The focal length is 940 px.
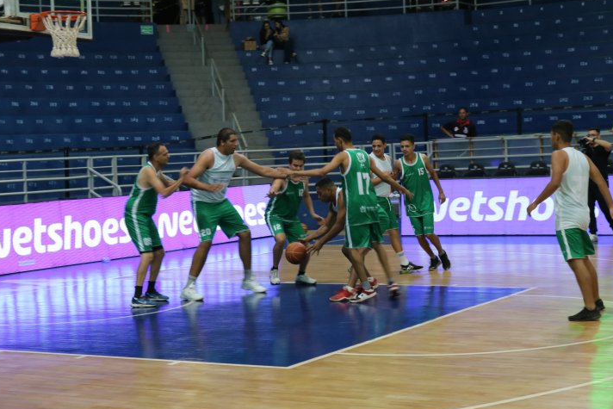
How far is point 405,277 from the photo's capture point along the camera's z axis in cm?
1248

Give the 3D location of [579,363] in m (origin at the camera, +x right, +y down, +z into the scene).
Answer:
(2.01, 1.17, 6.91)

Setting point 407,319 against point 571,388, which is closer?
point 571,388

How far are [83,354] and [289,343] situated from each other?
175 centimetres

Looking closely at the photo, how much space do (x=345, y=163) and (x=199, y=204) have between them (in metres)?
1.90

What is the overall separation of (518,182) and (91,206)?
26.5 feet

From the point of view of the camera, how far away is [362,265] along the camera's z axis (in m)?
10.2

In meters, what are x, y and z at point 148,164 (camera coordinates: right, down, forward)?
(-1.79, -0.45, 10.69)

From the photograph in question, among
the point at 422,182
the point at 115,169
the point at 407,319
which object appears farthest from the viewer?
the point at 115,169

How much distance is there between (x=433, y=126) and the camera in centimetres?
2455

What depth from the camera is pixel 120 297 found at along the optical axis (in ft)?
38.0

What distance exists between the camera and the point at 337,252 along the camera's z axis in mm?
16218

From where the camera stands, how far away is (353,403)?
6.00m

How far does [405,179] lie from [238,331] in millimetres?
5205

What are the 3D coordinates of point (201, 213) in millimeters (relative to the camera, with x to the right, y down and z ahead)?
(-1209, 109, 10887)

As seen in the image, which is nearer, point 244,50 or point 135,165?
point 135,165

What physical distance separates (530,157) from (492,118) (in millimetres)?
4787

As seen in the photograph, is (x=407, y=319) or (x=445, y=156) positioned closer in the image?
(x=407, y=319)

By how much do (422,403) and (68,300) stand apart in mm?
6699

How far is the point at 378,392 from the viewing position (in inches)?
247

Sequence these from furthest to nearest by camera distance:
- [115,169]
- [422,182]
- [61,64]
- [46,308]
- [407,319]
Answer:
[61,64] > [115,169] > [422,182] > [46,308] > [407,319]

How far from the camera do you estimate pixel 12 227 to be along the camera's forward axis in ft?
48.5

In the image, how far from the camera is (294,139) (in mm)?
25077
